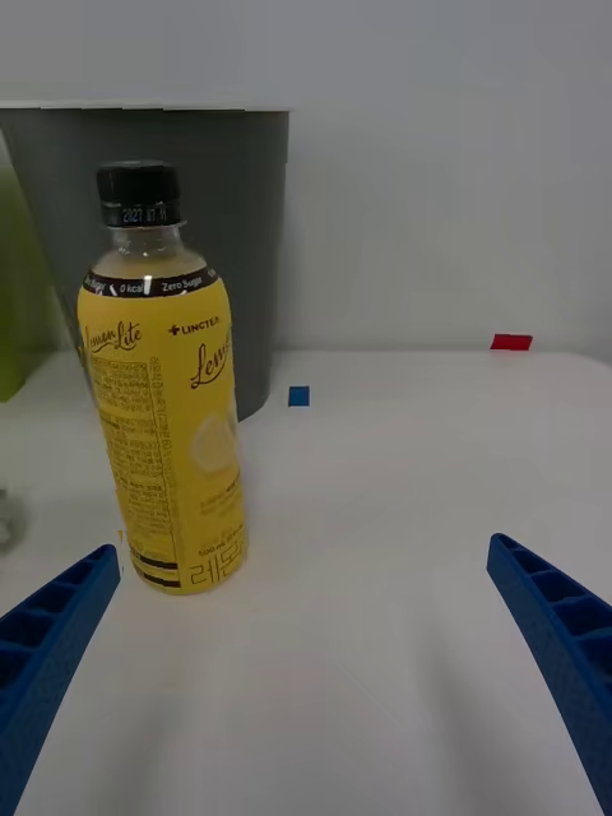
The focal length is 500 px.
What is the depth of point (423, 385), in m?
0.484
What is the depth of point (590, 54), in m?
0.411
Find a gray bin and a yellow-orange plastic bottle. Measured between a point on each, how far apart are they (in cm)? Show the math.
Gray bin: at (230, 191), depth ≈ 31.4 cm
Yellow-orange plastic bottle: at (165, 395), depth ≈ 20.4 cm
Difference in the image plane ≈ 13.2 cm
Depth difference = 31.4 - 20.4 = 11.0 cm
Straight-line distance = √(difference in the image plane² + depth difference²) = √(13.2² + 11.0²) = 17.2 cm
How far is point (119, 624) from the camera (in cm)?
25.3
